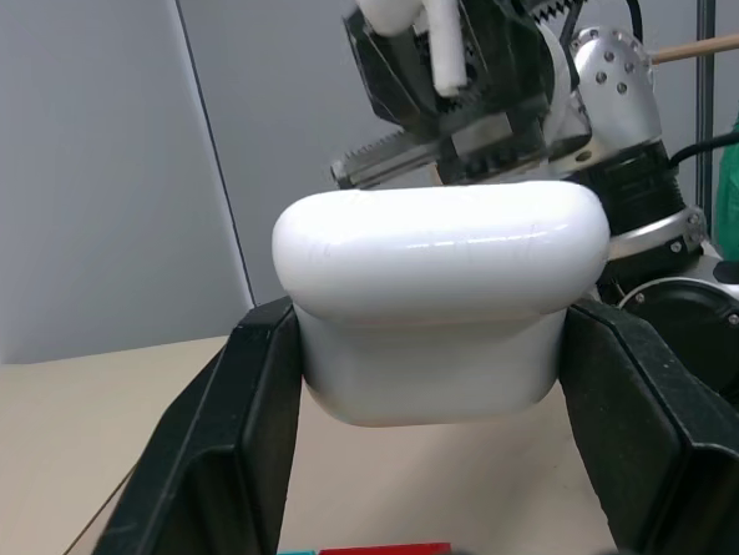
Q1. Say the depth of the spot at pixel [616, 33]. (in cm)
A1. 24.6 centimetres

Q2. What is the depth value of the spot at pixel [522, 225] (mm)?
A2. 70 millimetres

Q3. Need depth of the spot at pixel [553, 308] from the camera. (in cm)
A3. 7.4 centimetres

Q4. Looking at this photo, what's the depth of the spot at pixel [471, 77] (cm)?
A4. 13.3 centimetres

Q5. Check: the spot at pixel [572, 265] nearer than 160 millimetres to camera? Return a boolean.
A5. true

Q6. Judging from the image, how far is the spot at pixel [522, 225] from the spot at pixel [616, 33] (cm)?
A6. 23.6 centimetres

